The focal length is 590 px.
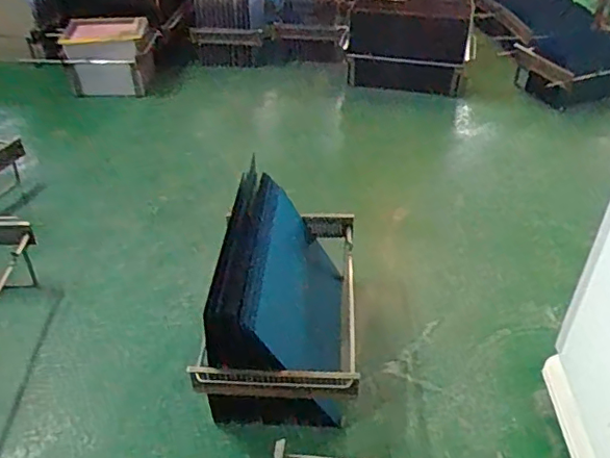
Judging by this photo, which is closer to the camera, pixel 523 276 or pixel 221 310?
pixel 221 310

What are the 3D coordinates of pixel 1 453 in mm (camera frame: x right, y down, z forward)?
(-783, 579, 1528)

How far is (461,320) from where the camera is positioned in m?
1.92

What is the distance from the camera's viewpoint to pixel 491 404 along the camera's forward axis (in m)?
1.69

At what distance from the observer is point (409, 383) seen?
1738mm

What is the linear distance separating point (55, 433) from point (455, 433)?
107.5 centimetres

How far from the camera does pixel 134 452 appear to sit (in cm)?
154.5

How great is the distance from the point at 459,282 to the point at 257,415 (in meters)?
0.86

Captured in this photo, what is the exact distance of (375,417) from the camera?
163.7 centimetres

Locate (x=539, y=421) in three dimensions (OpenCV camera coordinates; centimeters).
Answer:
(64.6, 52.8, 162.8)

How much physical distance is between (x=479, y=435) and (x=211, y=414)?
2.414ft

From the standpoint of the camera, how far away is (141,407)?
1647 mm

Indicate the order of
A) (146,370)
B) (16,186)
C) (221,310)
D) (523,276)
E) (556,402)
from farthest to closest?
(16,186), (523,276), (146,370), (556,402), (221,310)

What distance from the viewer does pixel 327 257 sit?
6.566ft

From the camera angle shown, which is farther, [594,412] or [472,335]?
[472,335]

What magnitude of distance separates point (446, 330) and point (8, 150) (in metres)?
1.90

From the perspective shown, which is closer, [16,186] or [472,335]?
[472,335]

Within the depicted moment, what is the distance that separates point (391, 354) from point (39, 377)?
3.434 ft

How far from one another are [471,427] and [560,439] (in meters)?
0.23

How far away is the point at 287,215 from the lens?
6.099 feet

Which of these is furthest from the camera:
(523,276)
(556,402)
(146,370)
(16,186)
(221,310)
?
(16,186)

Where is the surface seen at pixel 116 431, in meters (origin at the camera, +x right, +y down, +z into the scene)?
(-0.504, 0.540, 1.579)

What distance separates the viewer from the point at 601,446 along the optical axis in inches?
56.85
